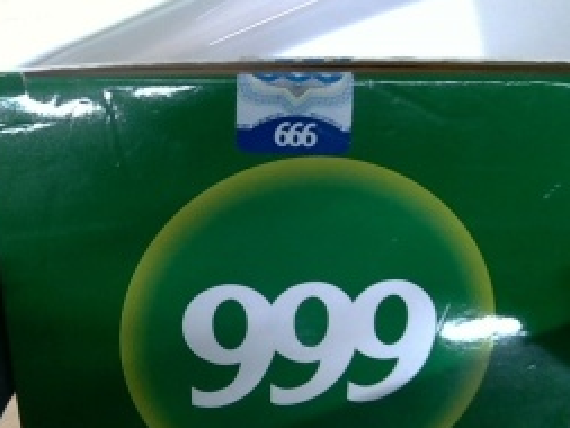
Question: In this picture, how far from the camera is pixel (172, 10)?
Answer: 23.6 centimeters

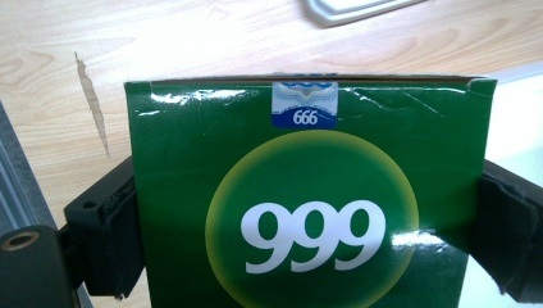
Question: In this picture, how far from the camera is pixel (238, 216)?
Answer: 6.9 centimeters

